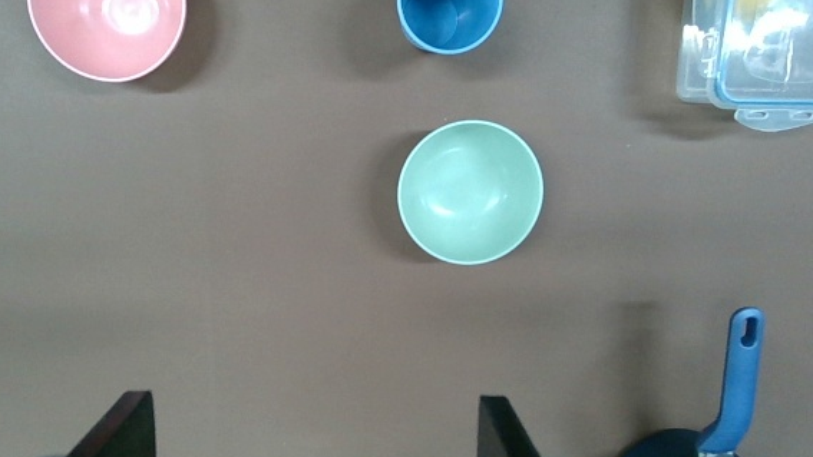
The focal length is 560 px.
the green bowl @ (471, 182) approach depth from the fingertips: 40 centimetres
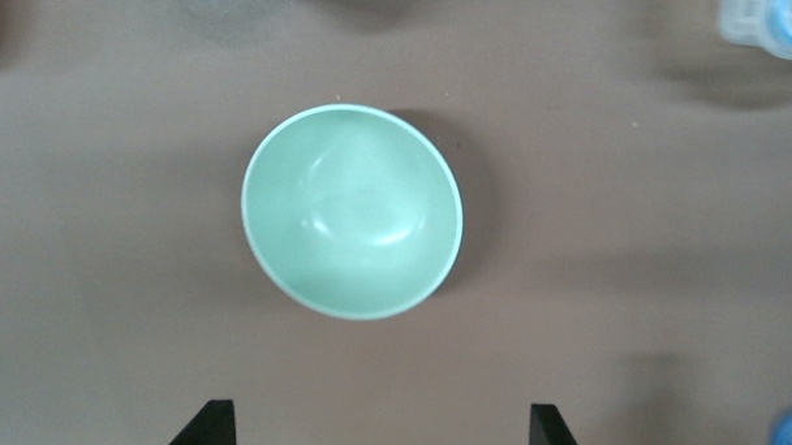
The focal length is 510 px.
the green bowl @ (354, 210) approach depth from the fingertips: 20 centimetres
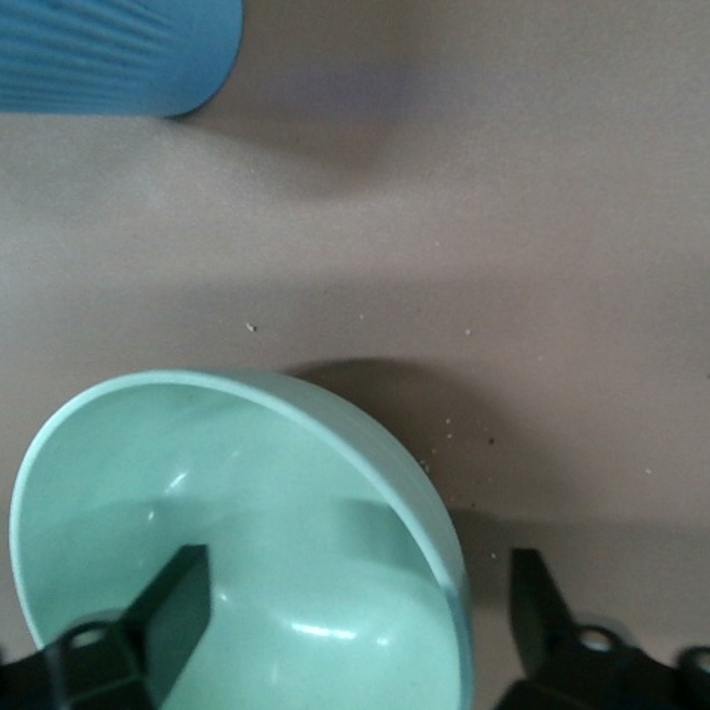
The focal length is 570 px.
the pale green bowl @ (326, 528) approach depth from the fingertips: 3 centimetres
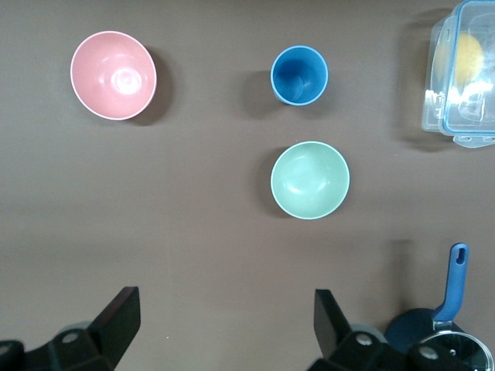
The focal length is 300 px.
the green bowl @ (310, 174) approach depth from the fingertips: 40 centimetres
